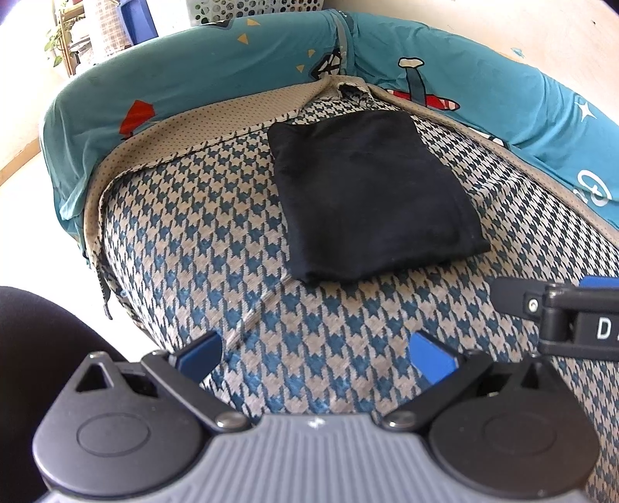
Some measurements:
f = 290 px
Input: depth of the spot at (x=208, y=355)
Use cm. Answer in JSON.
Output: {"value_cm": 12.1}
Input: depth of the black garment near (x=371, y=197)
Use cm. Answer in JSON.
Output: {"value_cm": 27.5}
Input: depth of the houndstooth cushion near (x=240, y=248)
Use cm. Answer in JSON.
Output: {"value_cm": 25.3}
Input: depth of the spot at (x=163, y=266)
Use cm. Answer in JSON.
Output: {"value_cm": 24.5}
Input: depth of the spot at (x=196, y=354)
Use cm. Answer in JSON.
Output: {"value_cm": 10.8}
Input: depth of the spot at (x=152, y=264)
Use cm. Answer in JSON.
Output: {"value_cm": 24.8}
